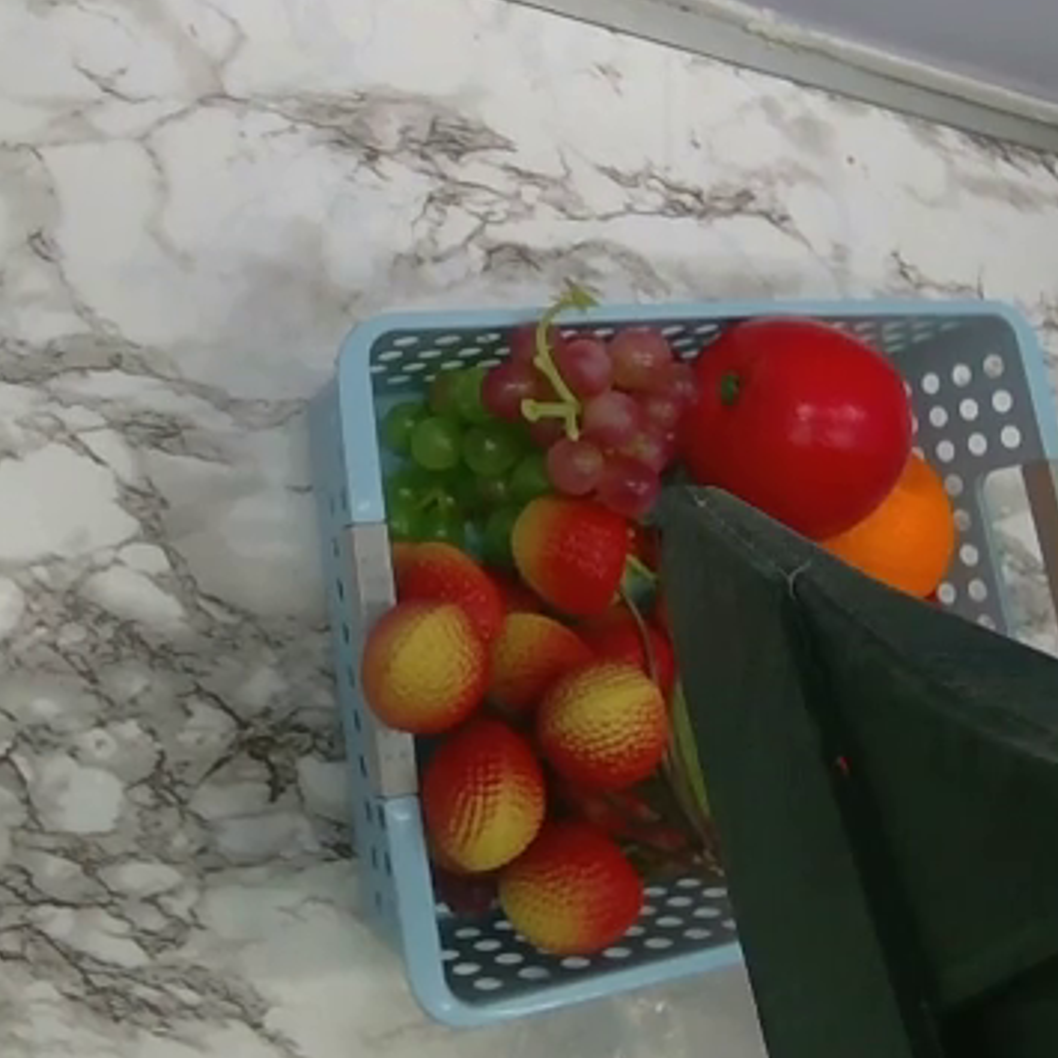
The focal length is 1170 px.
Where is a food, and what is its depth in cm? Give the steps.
Pixel: (427, 657)
Endpoints: (424, 603), (424, 731)
Span in the image = 731 - 603 = 128 px
True span ≈ 3.5 cm
Distance = focal length · true span / span in the image = 1170 · 3.5 / 128 = 32.0 cm
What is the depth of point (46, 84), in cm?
43.9
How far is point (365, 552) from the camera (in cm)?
34.9
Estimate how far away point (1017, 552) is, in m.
0.54
